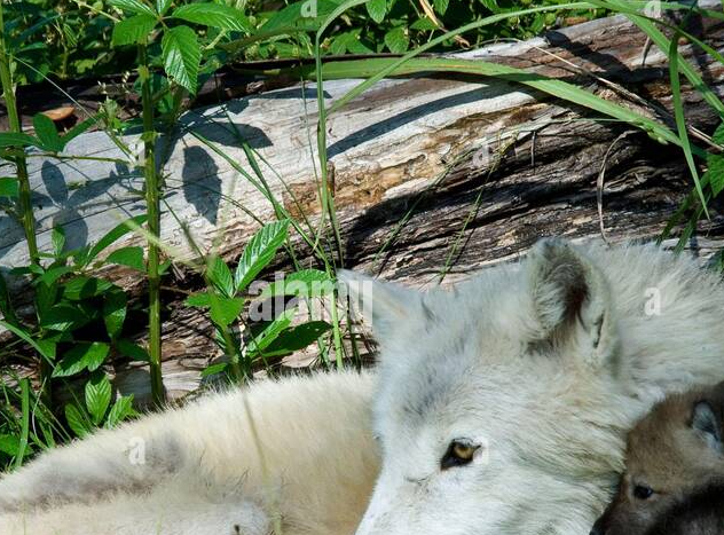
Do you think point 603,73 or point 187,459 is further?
point 603,73

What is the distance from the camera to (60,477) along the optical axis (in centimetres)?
355

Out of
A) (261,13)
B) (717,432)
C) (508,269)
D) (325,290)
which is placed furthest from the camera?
(261,13)

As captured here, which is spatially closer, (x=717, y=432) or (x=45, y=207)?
(x=717, y=432)

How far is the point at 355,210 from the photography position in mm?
4542

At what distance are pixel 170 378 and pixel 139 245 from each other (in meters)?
0.49

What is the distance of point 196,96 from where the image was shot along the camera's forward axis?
4.62 m

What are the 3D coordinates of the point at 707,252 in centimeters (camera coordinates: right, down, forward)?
(121, -5, 469)

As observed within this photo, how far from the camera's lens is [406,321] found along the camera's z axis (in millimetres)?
3531

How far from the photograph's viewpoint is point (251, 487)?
3.58m

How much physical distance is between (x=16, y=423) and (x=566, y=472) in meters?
2.00

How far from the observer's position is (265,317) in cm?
449

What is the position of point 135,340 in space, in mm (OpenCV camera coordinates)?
(-775, 251, 4490)

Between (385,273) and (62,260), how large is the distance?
3.71 ft

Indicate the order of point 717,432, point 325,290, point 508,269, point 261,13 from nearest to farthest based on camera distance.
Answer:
point 717,432 < point 508,269 < point 325,290 < point 261,13

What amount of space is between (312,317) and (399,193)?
522 mm

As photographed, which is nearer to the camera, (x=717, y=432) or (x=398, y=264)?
(x=717, y=432)

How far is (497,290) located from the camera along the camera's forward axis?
343cm

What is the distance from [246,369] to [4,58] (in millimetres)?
1264

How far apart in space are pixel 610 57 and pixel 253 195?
1343 mm

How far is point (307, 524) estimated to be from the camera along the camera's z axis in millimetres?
3635

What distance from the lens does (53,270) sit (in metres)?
4.07

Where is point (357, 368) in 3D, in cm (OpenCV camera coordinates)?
(-1, 36, 466)
